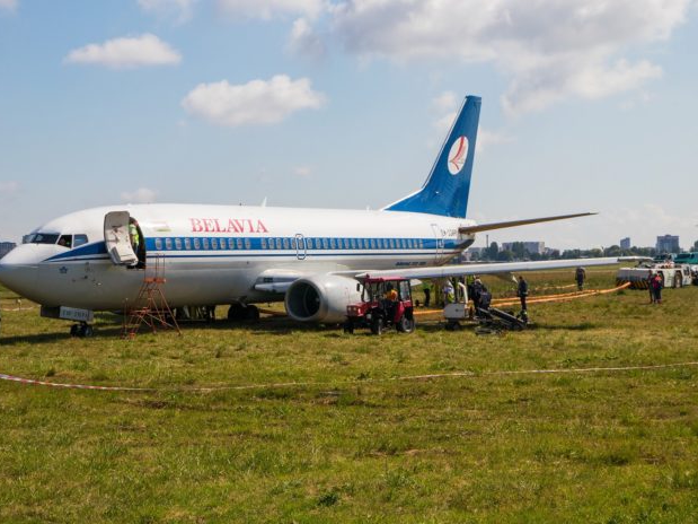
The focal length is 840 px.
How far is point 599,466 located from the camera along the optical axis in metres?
10.1

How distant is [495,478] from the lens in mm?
9613

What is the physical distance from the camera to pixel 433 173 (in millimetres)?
41308

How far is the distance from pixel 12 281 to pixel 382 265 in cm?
1654

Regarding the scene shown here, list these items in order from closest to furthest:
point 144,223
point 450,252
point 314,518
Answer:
1. point 314,518
2. point 144,223
3. point 450,252

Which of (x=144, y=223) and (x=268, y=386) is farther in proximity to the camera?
(x=144, y=223)

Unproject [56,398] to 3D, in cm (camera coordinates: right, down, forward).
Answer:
(-531, 247, 1513)

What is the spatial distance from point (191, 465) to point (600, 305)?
3271cm

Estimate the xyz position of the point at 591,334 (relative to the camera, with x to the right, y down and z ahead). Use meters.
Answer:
(7.49, 2.25, 26.01)

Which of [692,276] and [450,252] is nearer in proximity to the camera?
[450,252]

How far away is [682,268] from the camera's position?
59976 mm

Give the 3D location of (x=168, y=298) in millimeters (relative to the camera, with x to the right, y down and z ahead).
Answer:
(-5987, 1216, 27654)

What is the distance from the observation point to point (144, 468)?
1035 centimetres

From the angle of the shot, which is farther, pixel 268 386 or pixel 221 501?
pixel 268 386

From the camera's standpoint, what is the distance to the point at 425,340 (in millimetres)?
25128

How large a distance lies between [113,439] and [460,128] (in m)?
32.0

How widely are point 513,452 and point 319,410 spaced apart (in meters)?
4.14

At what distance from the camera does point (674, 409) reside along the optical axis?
536 inches

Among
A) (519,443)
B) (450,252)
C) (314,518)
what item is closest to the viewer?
(314,518)

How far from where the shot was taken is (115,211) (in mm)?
26158

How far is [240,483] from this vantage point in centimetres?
963

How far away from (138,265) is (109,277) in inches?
39.2

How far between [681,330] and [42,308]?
789 inches
